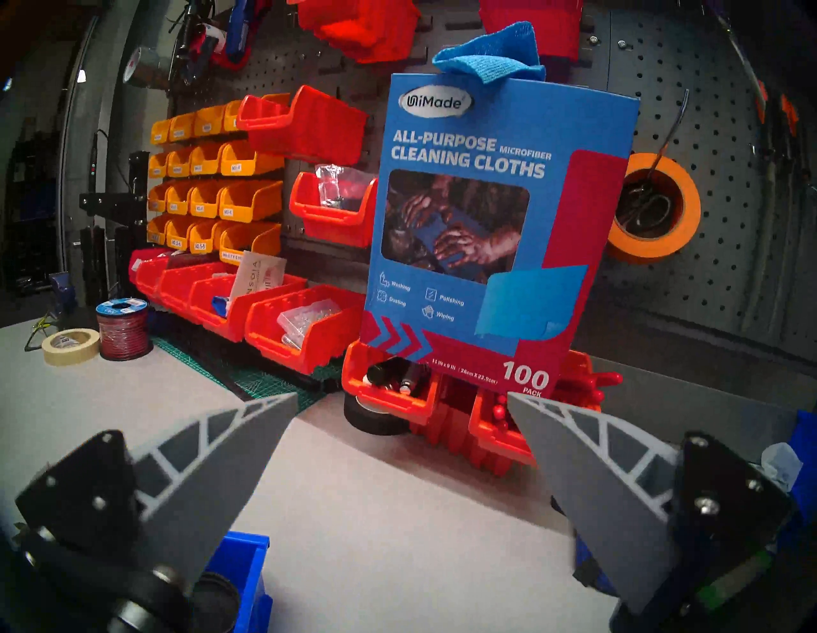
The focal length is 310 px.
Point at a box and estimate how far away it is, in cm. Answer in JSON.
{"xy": [503, 174], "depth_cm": 21.1}
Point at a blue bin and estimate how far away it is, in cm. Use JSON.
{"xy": [239, 554], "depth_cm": 18.0}
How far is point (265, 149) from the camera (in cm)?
37.2
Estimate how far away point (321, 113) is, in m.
0.357
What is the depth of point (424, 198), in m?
0.239
